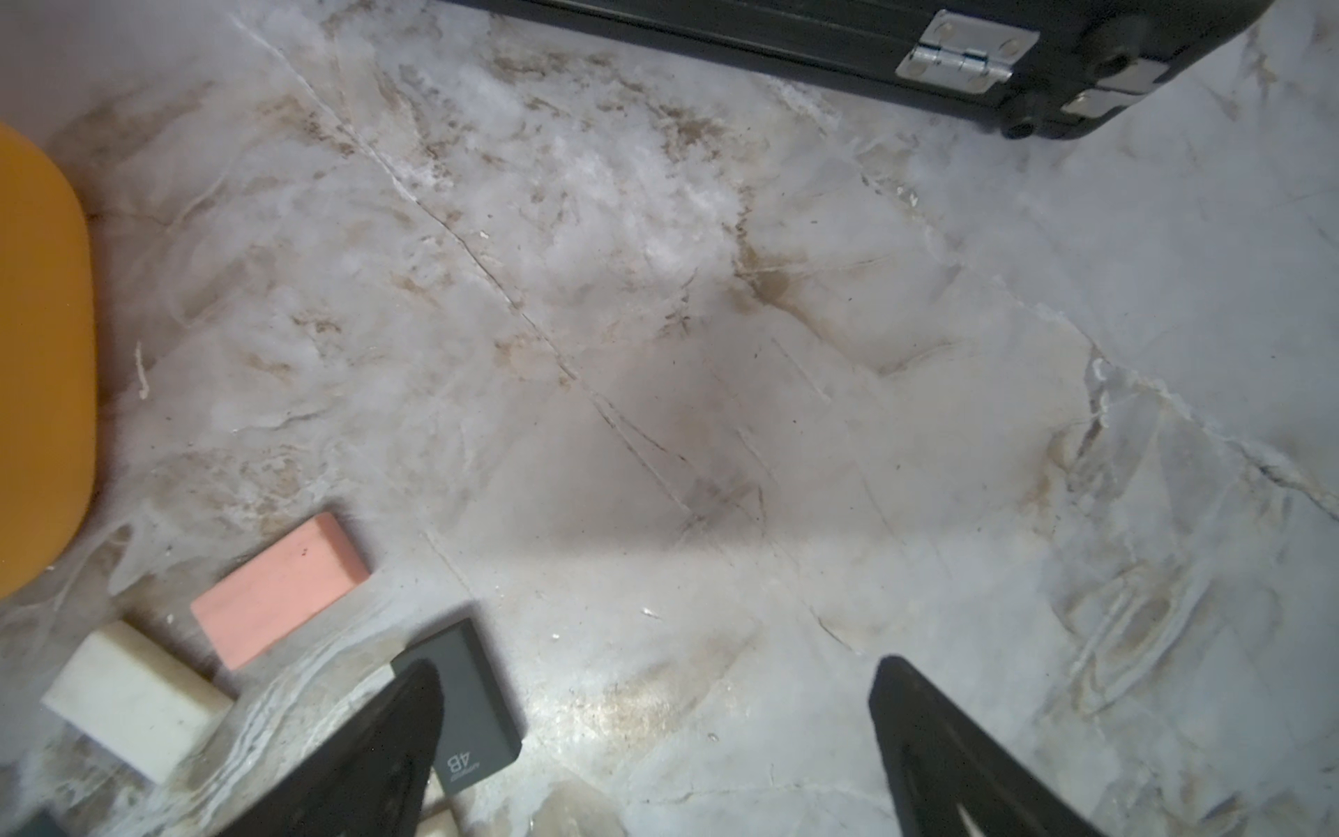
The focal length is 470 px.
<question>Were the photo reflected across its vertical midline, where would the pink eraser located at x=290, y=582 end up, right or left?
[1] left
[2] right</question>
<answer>2</answer>
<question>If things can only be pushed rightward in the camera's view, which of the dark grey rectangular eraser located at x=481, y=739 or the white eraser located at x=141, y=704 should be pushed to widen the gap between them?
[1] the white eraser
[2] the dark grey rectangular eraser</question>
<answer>2</answer>
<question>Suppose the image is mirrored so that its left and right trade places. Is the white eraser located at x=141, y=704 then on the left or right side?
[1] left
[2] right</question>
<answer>2</answer>
